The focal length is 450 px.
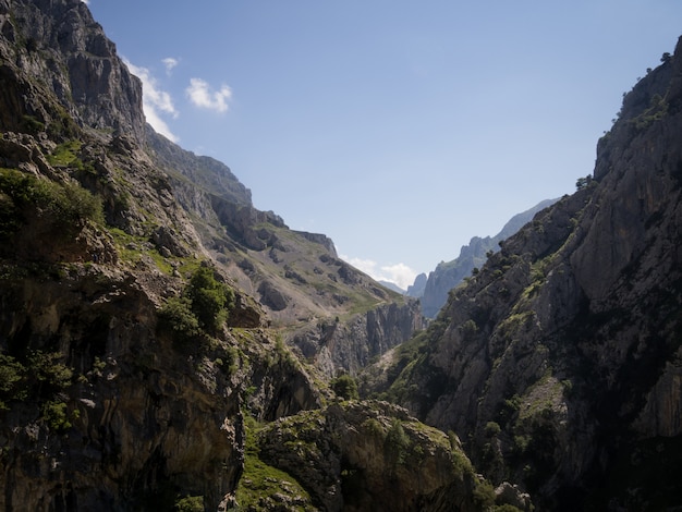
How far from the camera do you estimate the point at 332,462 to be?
47.6 m

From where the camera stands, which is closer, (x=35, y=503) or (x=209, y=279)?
(x=35, y=503)

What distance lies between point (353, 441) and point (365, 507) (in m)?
6.53

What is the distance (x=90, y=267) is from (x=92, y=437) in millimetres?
12534

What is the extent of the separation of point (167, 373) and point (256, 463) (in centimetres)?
1488

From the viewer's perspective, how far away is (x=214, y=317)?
40562 millimetres

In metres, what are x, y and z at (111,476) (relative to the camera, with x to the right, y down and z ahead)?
(-16.55, 15.92, 32.16)

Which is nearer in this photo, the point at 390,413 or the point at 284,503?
the point at 284,503

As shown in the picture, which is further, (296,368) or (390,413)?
(296,368)

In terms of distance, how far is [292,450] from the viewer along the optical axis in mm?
46125

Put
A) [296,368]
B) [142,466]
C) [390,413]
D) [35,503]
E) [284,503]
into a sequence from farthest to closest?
[296,368]
[390,413]
[284,503]
[142,466]
[35,503]

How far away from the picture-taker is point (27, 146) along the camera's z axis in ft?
130

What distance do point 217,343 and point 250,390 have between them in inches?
581

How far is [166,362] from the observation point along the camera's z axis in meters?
36.5

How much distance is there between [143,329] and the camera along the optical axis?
3622 centimetres

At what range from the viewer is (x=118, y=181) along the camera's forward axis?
2840 inches

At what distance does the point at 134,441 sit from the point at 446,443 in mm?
34581

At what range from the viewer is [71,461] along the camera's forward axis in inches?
1192

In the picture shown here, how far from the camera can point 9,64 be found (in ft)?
238

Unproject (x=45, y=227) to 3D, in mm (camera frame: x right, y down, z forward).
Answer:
(-22089, -2156, 33281)

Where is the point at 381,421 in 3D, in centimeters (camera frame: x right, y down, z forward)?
(468, 1891, 5106)

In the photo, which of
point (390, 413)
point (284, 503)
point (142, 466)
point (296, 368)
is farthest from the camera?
point (296, 368)

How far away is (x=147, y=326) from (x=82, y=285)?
5.78 m
